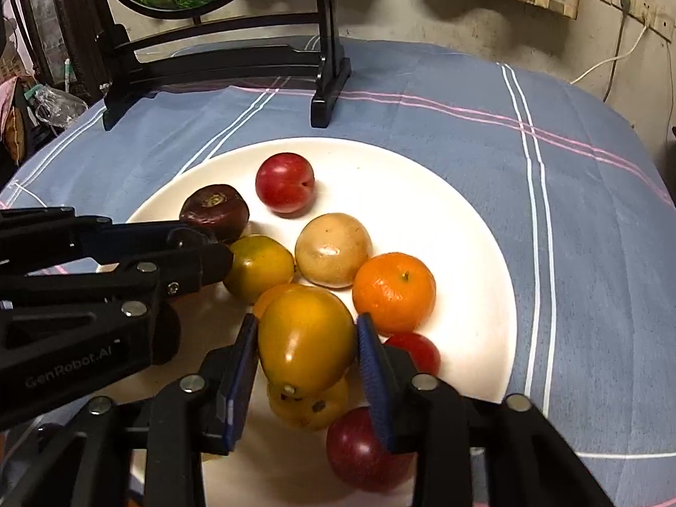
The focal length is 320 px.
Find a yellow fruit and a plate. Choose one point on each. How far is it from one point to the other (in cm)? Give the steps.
Yellow fruit: pixel (306, 330), depth ≈ 10.0 cm
Plate: pixel (277, 485), depth ≈ 11.9 cm
Gap across the image ≈ 8.8 cm
Depth gap = 11.9 − 10.0 = 1.9 cm
Distance = √(gap across the image² + depth gap²) = √(8.8² + 1.9²) = 9.0 cm
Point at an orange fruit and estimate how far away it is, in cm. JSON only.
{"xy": [392, 285], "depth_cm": 15.1}
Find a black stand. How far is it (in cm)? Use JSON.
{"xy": [132, 78], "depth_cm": 40.8}
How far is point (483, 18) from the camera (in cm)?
63.0
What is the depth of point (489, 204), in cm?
21.1
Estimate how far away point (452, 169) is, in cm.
23.9
